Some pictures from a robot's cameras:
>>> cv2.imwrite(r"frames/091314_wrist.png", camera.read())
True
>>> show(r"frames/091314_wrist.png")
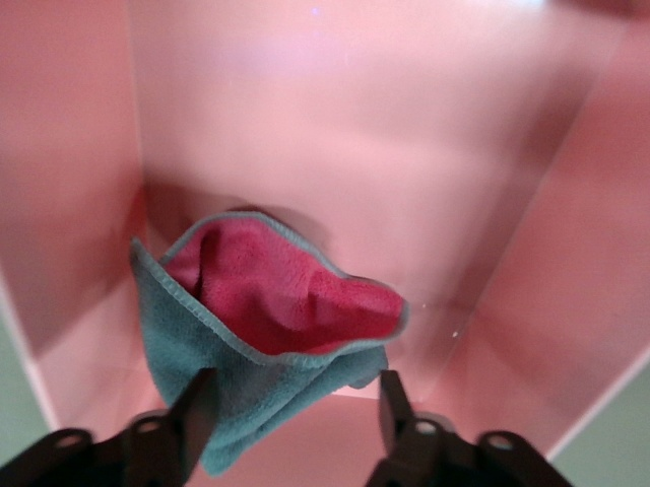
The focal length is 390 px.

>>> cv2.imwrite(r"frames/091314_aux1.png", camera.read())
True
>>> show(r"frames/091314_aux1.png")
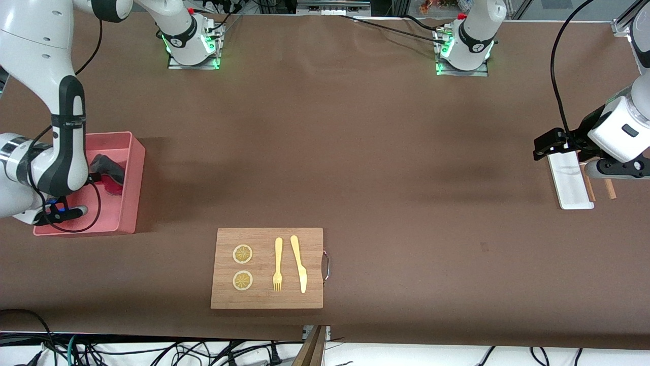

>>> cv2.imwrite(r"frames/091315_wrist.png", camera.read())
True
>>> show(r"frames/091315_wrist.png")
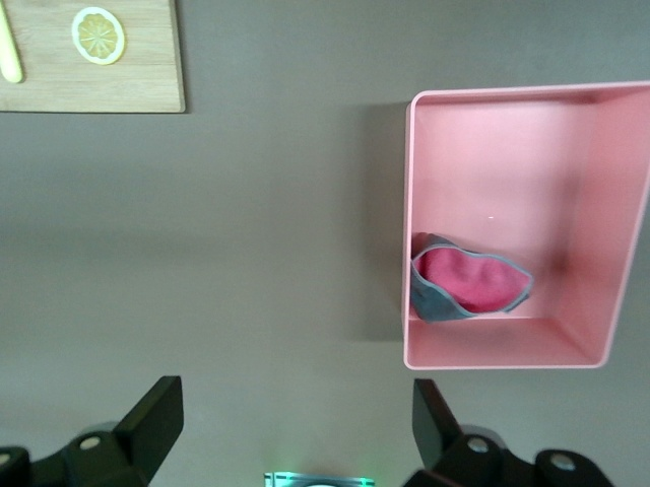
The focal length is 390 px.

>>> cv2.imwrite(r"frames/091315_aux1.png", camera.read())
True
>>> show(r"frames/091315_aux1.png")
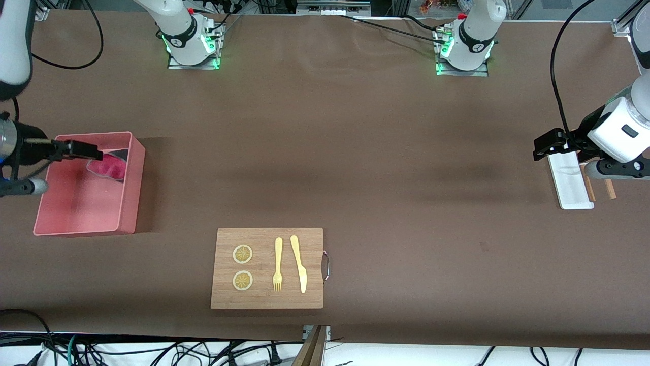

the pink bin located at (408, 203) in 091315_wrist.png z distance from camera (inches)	16.3
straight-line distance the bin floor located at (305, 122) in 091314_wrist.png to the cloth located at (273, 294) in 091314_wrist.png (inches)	3.9
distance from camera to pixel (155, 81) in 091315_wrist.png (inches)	18.2
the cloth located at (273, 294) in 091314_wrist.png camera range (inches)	9.1
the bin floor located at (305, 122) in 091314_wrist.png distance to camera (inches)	7.8
